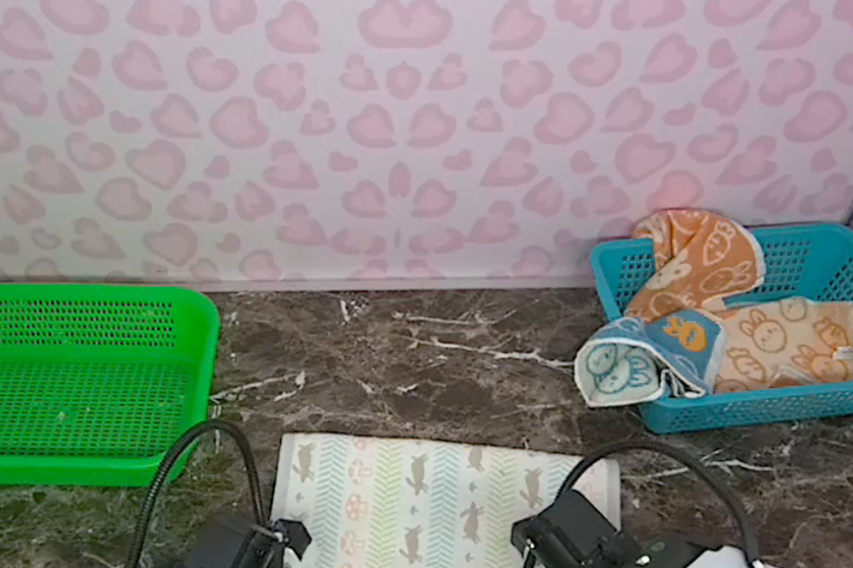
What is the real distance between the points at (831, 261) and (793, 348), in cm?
12.6
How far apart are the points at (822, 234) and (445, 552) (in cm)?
65.6
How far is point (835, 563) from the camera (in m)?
0.963
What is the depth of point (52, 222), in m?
1.182
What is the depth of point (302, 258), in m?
1.235
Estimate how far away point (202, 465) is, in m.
1.050
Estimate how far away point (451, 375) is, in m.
1.134
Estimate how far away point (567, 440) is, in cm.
106.7
